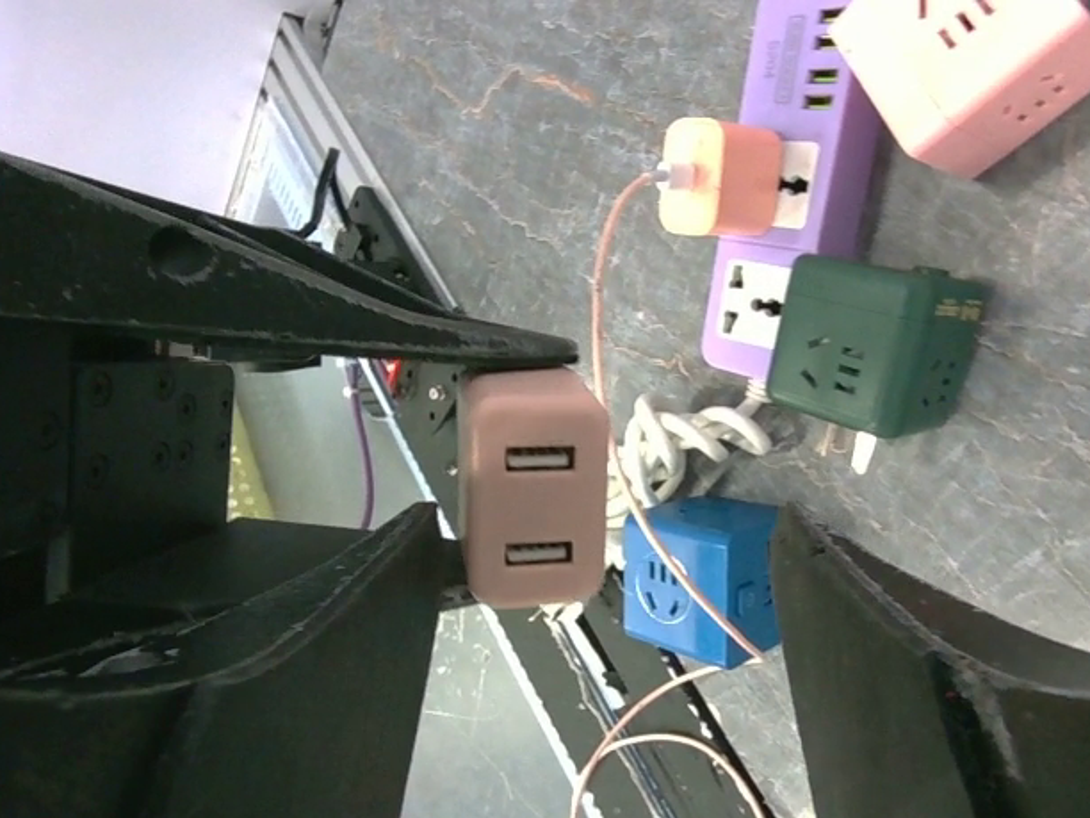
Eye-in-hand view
The breadth of the green cube socket at pixel (877, 334) is about 7.1 centimetres.
The nearer to the camera, of the blue cube socket at pixel (715, 530) and the green cube socket at pixel (877, 334), is the green cube socket.
The estimated depth of the purple power strip at pixel (804, 97) from the camera is 30.2 centimetres.
